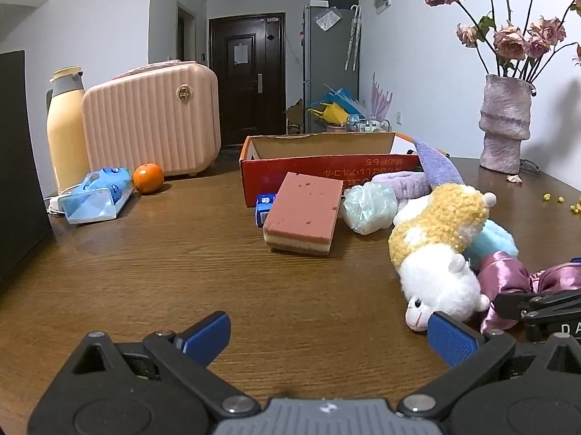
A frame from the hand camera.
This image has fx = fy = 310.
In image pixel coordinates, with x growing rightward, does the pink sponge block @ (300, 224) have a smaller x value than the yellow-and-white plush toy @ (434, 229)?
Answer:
yes
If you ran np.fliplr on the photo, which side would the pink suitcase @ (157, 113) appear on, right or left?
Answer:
right
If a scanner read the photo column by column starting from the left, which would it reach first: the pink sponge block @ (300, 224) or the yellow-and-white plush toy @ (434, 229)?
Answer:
the pink sponge block
